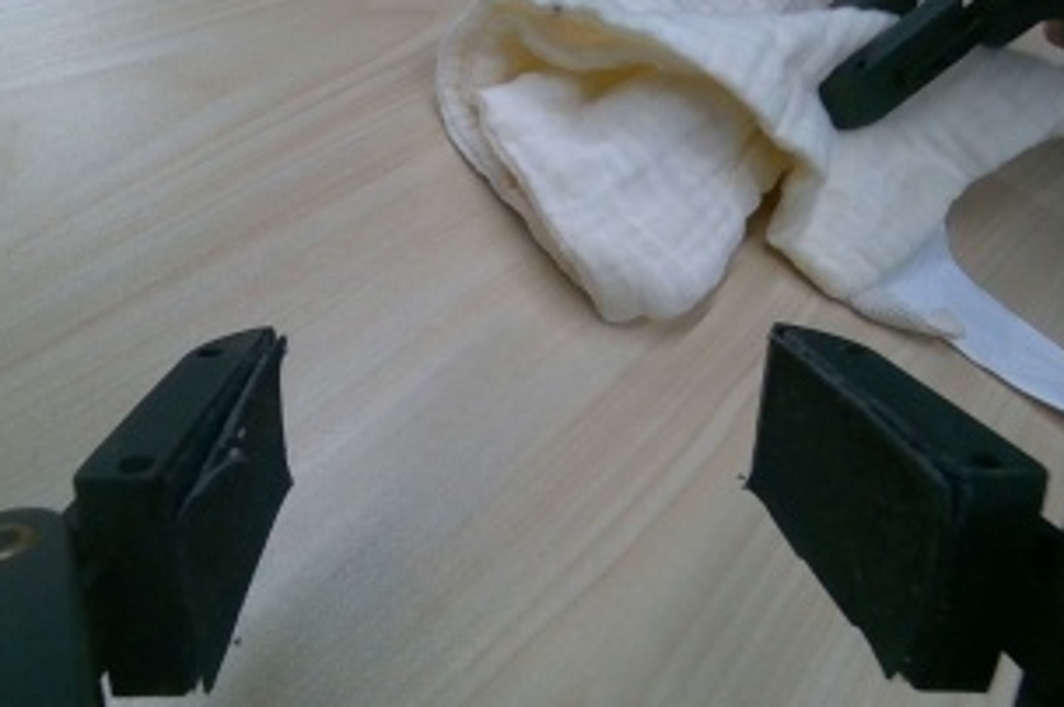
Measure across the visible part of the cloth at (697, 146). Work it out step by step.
Physical size ~ 16.2 cm
Edge pixels: (447, 125), (983, 172)
Size in pixels = sqrt((983 - 447)**2 + (172 - 125)**2) = 538 px
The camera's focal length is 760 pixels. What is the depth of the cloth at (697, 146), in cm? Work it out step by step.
Distance = focal length * physical size / size in pixels = 760 * 16.2 / 538 = 22.9 cm
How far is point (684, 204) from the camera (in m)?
0.206
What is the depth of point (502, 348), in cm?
18.6
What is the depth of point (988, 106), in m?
0.226
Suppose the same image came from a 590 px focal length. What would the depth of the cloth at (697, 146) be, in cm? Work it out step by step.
Distance = focal length * physical size / size in pixels = 590 * 16.2 / 538 = 17.8 cm
